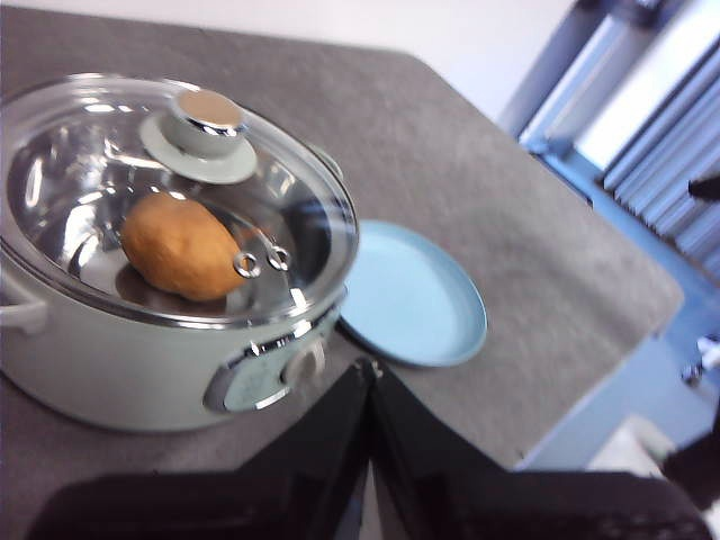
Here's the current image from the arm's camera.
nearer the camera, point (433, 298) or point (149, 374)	point (149, 374)
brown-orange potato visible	YES
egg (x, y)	not in this picture
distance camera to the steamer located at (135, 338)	26.6 cm
